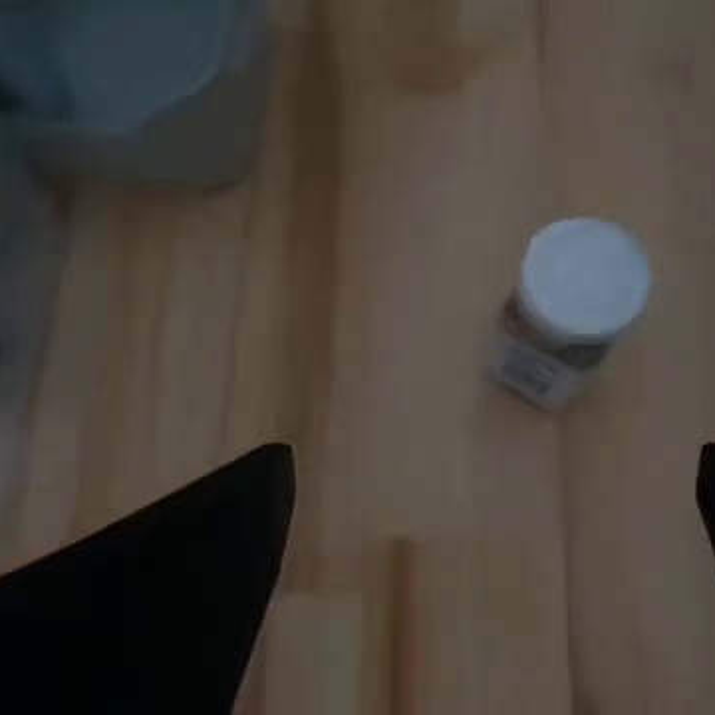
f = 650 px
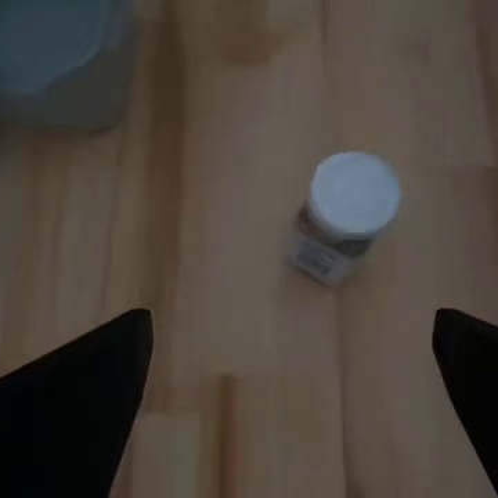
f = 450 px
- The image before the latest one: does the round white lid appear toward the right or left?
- Right
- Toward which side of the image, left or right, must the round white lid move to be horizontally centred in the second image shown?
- Left
